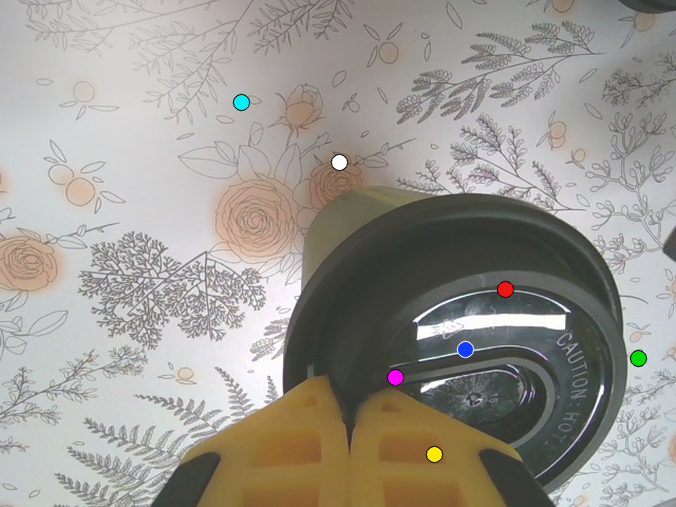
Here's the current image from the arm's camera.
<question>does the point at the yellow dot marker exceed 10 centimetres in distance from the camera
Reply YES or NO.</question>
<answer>NO.</answer>
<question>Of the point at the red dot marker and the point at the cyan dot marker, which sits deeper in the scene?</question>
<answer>The point at the cyan dot marker.</answer>
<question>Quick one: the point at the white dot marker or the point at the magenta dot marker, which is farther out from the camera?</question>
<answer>The point at the white dot marker.</answer>
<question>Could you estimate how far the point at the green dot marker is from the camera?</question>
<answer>27.3 centimetres.</answer>
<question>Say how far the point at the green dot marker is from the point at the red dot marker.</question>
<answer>26.0 centimetres.</answer>
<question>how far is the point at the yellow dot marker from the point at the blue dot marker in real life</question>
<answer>2.6 centimetres.</answer>
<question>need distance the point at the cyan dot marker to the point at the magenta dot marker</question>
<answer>14.6 centimetres.</answer>
